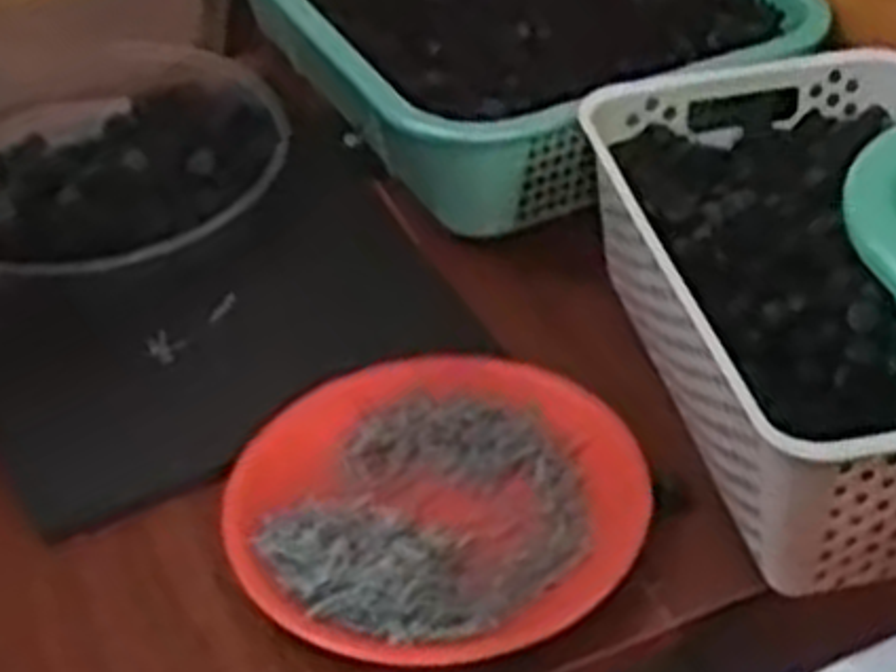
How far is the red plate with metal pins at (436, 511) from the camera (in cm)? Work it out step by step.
Edges: (219, 514), (652, 514)
True size ≈ 20.6 cm
Size in the image = 652 - 219 = 433 px
Focal length ≈ 1610 px
Distance = focal length × true size / size in the image = 1610 × 20.6 / 433 = 76.6 cm
